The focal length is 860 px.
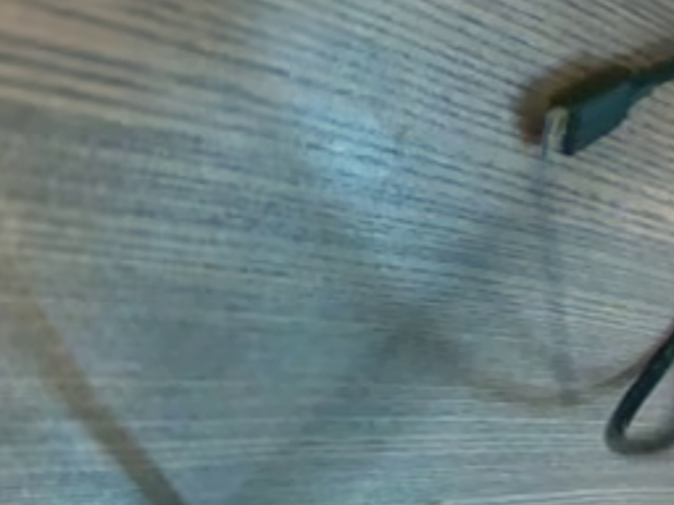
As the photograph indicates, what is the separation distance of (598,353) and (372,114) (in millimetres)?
121

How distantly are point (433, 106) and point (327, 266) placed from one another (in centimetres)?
4.0

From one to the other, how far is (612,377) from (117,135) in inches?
7.06

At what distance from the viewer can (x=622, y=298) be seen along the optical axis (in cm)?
25.0

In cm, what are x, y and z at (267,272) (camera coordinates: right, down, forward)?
(-1.4, 0.4, 16.9)

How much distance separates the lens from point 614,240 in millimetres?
238

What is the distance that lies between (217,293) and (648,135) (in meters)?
0.131

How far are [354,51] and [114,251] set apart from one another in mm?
59

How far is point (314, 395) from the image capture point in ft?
0.618

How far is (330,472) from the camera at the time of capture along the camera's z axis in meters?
0.200

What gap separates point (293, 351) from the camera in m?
0.180

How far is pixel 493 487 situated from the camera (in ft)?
0.798

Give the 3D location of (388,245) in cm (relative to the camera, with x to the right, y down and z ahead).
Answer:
(1.1, -0.1, 18.6)

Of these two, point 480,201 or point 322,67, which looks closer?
point 322,67

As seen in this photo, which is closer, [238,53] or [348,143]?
[238,53]

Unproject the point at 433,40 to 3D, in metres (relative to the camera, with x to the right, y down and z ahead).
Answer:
(0.019, -0.043, 0.175)

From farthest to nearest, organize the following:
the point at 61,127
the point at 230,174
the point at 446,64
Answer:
1. the point at 446,64
2. the point at 230,174
3. the point at 61,127

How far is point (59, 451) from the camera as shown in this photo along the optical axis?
15.3 centimetres

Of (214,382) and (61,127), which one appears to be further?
(214,382)

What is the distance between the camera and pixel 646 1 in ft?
0.696

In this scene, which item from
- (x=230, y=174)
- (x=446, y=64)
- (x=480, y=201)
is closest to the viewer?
(x=230, y=174)

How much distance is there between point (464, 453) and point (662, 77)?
0.110 m

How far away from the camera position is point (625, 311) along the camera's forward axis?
25.3cm
